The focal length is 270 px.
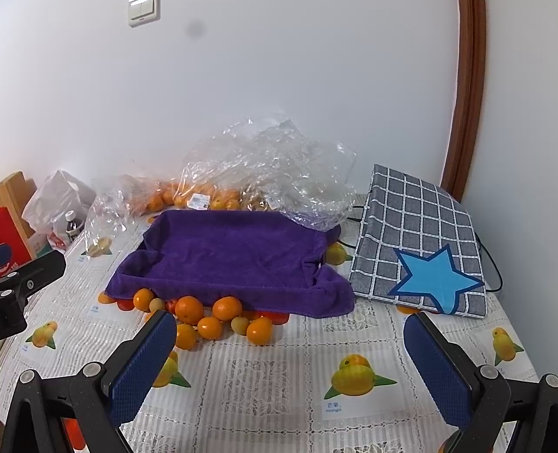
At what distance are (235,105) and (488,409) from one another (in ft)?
2.178

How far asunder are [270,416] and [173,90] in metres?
0.682

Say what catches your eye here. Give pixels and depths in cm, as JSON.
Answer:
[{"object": "purple towel", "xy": [232, 262], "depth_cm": 45.4}, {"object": "blue star", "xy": [436, 276], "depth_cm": 37.6}]

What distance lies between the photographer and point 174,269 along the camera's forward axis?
1.438 ft

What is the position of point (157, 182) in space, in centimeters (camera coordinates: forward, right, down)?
(62.7, -30.8, -11.2)

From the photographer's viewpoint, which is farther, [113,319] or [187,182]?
[187,182]

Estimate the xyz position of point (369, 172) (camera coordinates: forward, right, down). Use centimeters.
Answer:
(66.5, 23.6, -14.3)

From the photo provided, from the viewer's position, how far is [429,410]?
0.220 m

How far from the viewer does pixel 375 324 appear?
33.9 cm

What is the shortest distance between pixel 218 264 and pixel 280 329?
0.546 feet

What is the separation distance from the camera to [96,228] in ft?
1.617

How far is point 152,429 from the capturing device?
0.213 meters

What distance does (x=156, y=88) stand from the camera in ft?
1.844

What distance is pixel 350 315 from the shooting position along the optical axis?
1.177ft

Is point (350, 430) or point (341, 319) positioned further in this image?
point (341, 319)

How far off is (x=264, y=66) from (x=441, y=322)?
2.020 feet

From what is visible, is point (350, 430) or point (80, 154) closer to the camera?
point (350, 430)

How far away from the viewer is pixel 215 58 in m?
0.526
